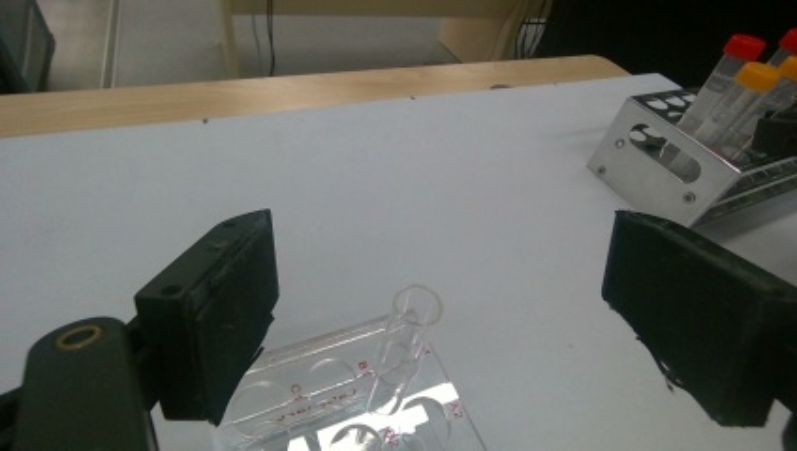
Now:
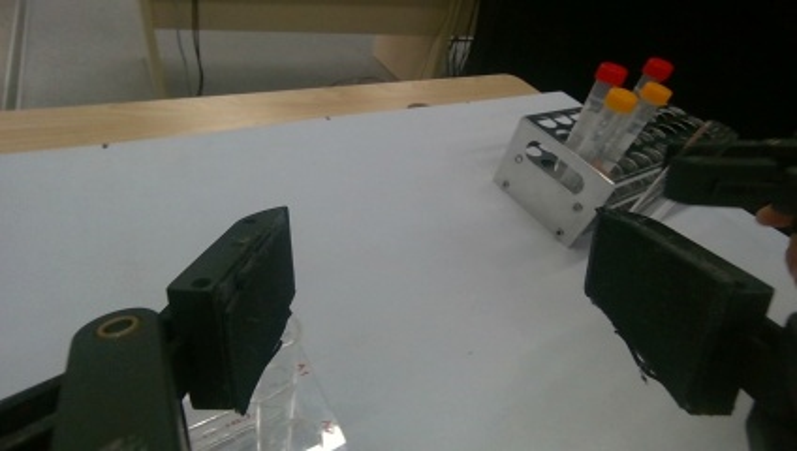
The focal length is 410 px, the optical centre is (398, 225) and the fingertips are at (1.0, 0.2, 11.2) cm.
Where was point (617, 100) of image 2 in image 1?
[755, 76]
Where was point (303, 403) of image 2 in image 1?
[426, 381]
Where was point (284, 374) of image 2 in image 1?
[406, 351]
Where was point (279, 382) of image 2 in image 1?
[400, 358]
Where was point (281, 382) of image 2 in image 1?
[404, 358]
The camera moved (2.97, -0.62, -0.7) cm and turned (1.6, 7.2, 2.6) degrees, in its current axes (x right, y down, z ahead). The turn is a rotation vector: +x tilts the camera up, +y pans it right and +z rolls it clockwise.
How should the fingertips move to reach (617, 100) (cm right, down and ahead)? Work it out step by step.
Match in image 1: (755, 76)
Lens distortion: small
With the camera's turn undone = (755, 76) rotated by (-1.6, -7.2, -2.6) degrees = (664, 88)
Shift in x = 664 - 617 = 47 px
Pixels from centre = 664 - 398 = 266 px
Depth = (focal length × move right - pixels from centre × move ahead) / shift = (410 × 2.97 - 266 × (-0.7)) / 47 = (1217.7 - (-186.2)) / 47 = 1403.9 / 47 = 29.9 cm
Right of the camera ≈ 16.1 cm
Down from the camera ≈ -9.3 cm
From the fingertips = (right, down, depth) - fingertips = (16.1, -9.3, 29.9) - (1.0, 0.2, 11.2) = (15.1, -9.5, 18.7) cm
If I closed now, would that point be between the fingertips? no
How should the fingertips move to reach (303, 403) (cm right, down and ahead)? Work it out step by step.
Match in image 1: (426, 381)
Lens distortion: small
With the camera's turn undone = (426, 381) rotated by (-1.6, -7.2, -2.6) degrees = (382, 394)
Shift in x = 382 - 303 = 79 px
Pixels from centre = 382 - 398 = -16 px
Depth = (focal length × move right - pixels from centre × move ahead) / shift = (410 × 2.97 - (-16) × (-0.7)) / 79 = (1217.7 - 11.2) / 79 = 1206.5 / 79 = 15.3 cm
Right of the camera = (x - centre x) × depth / focal length = (303 - 398) × 15.3 / 410 = -3.5 cm
Down from the camera = (y - centre y) × depth / focal length = (403 - 225) × 15.3 / 410 = 6.6 cm
From the fingertips = (right, down, depth) - fingertips = (-3.5, 6.6, 15.3) - (1.0, 0.2, 11.2) = (-4.5, 6.4, 4.1) cm
If I closed now, would that point be between the fingertips? no
